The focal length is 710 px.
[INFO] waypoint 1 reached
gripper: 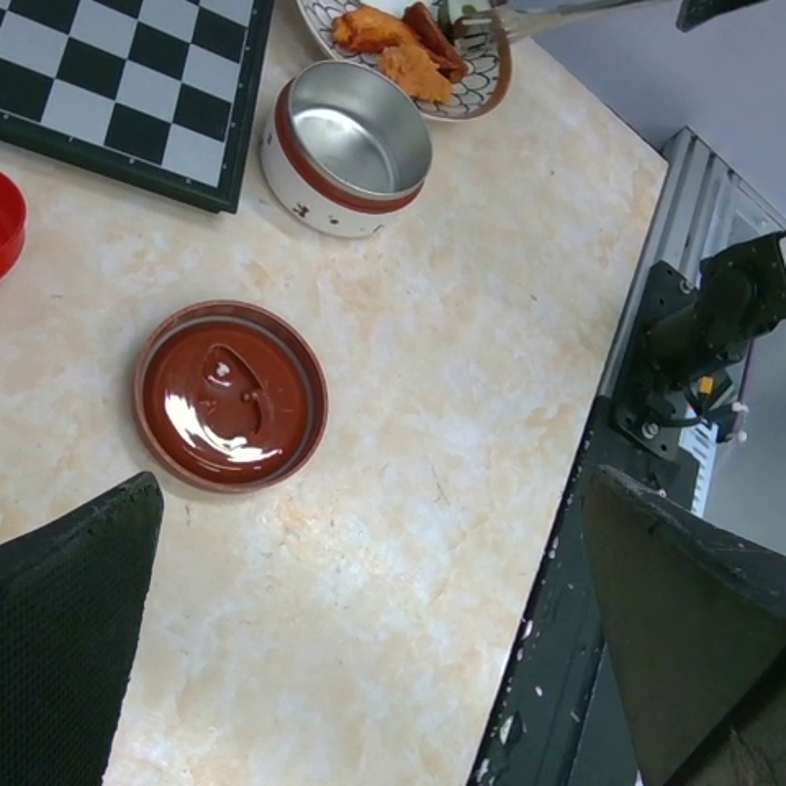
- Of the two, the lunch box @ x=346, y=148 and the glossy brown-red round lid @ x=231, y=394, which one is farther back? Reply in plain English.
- For the lunch box @ x=346, y=148 versus the glossy brown-red round lid @ x=231, y=394, the deeper object is the lunch box.
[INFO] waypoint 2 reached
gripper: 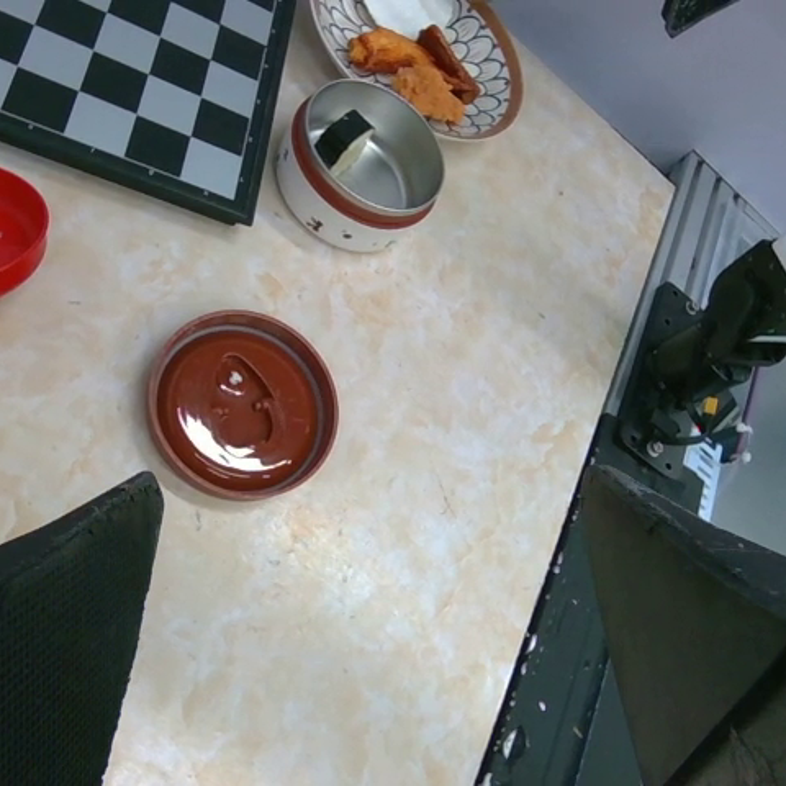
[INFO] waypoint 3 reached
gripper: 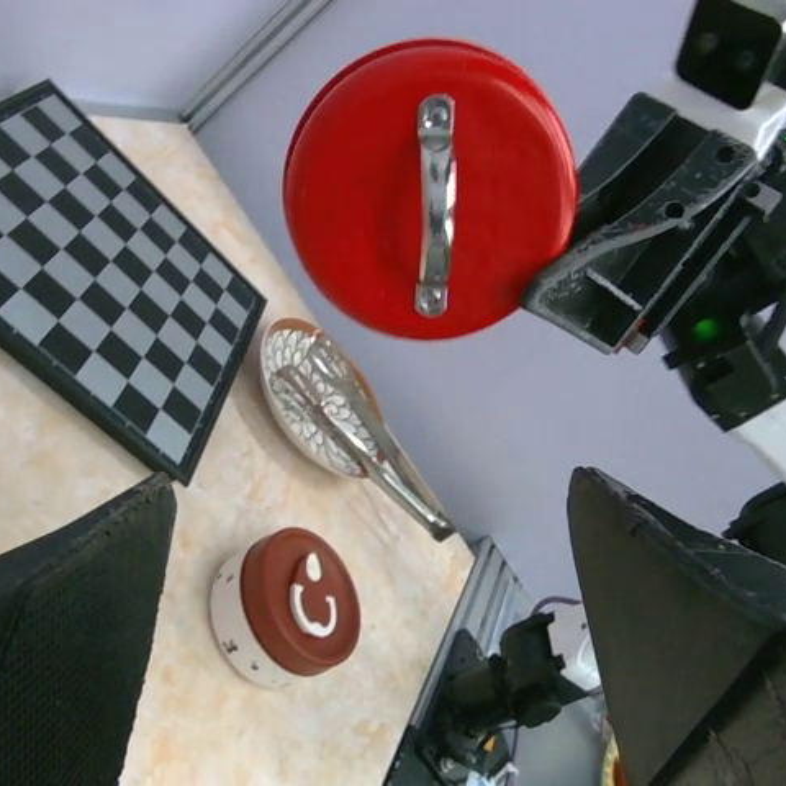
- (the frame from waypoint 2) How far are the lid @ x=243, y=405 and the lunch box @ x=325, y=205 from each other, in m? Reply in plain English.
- The lid @ x=243, y=405 and the lunch box @ x=325, y=205 sit about 0.148 meters from each other.
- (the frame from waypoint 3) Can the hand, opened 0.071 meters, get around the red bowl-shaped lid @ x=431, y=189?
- No.
